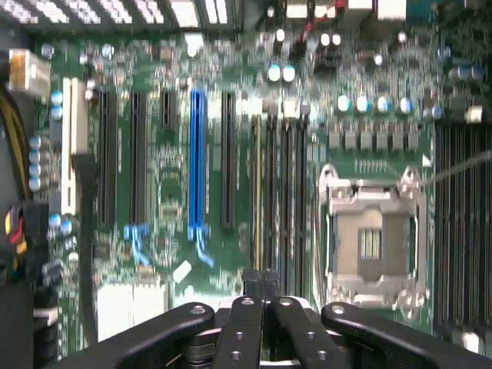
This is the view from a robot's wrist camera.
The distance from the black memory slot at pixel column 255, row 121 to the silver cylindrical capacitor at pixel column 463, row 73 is 141 millimetres.
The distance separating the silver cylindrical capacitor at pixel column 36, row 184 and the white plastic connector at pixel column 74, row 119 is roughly 52 millimetres.
